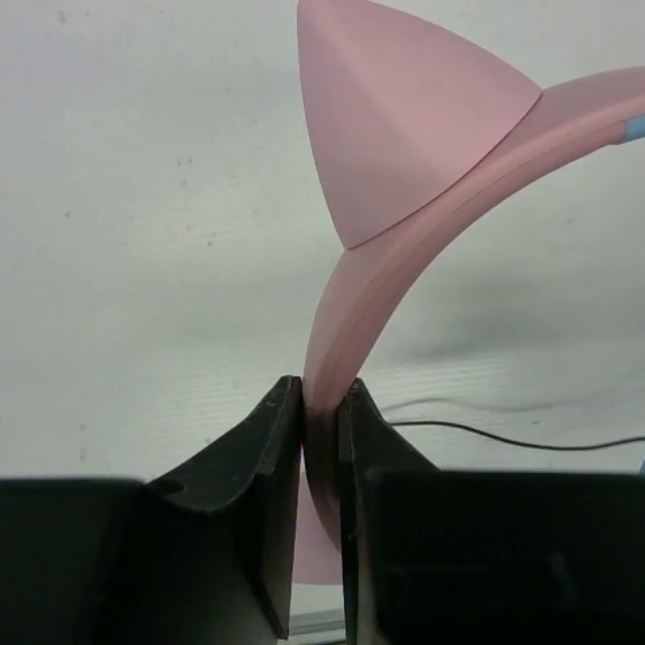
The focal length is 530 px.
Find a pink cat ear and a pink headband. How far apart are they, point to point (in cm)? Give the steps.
Pink cat ear: pixel (410, 104), depth: about 10.1 cm
Pink headband: pixel (432, 131), depth: about 9.9 cm
Gap across the image: about 0.7 cm
Depth gap = 10.1 - 9.9 = 0.2 cm
Distance = sqrt(gap across the image^2 + depth gap^2) = sqrt(0.7^2 + 0.2^2) = 0.7 cm
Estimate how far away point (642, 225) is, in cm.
35.0
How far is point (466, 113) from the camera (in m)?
0.099
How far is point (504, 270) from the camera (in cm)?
35.5
